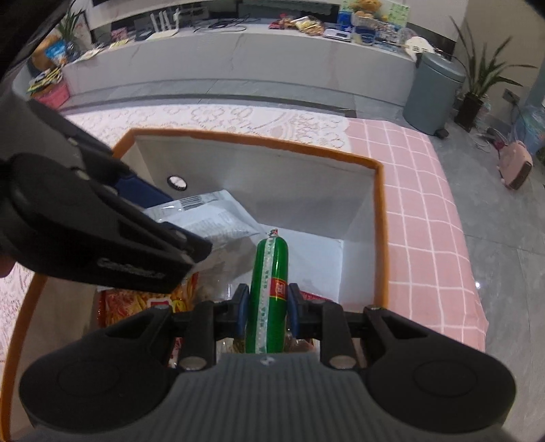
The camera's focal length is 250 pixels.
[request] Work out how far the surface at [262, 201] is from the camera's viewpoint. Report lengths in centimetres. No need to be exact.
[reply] 23
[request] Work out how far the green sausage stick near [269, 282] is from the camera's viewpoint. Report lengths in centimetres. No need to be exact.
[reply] 14
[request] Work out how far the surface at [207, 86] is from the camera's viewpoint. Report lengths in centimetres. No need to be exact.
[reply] 123
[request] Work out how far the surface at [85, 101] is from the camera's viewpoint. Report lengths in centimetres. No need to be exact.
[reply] 130
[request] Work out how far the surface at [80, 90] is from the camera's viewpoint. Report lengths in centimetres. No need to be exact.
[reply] 134
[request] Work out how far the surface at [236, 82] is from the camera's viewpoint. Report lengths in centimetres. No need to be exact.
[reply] 124
